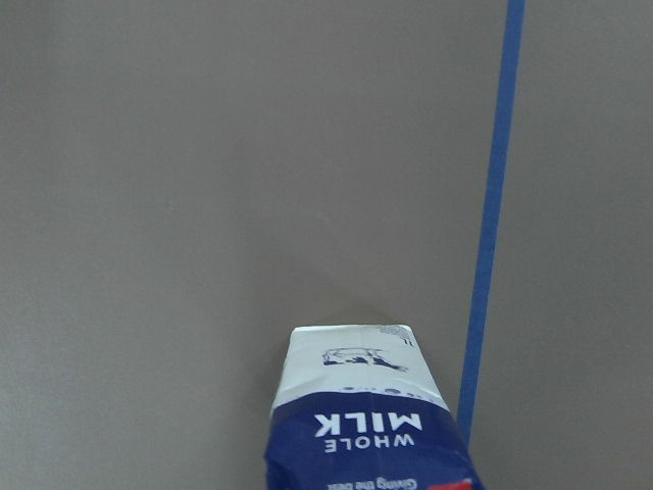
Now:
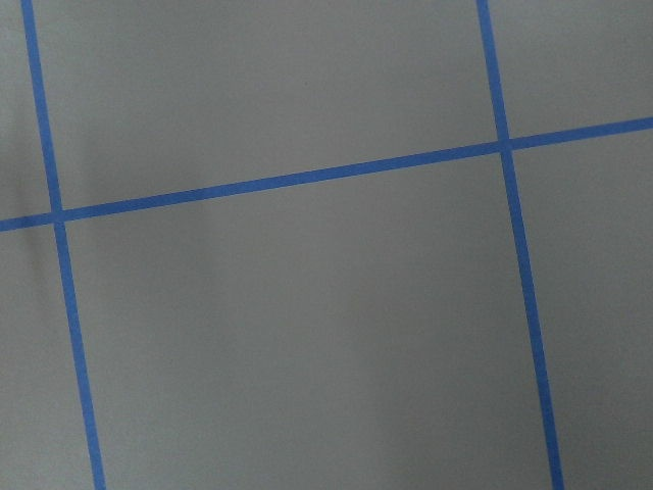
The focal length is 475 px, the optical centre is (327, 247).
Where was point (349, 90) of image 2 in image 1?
out of view
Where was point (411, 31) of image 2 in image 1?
out of view
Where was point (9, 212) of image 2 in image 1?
out of view
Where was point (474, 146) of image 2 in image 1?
out of view
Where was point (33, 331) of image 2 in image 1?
out of view
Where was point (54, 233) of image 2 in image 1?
out of view
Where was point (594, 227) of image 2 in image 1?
[612, 113]
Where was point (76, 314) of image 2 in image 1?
out of view
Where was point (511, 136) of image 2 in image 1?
out of view
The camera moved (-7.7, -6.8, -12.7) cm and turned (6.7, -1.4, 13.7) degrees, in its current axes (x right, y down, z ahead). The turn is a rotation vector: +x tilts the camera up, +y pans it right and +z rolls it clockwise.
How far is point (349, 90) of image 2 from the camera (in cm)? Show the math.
In image 1: out of view, so can't triangulate
Depth ≈ 42.0 cm
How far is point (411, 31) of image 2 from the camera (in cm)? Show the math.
In image 1: out of view, so can't triangulate
Depth ≈ 41.9 cm
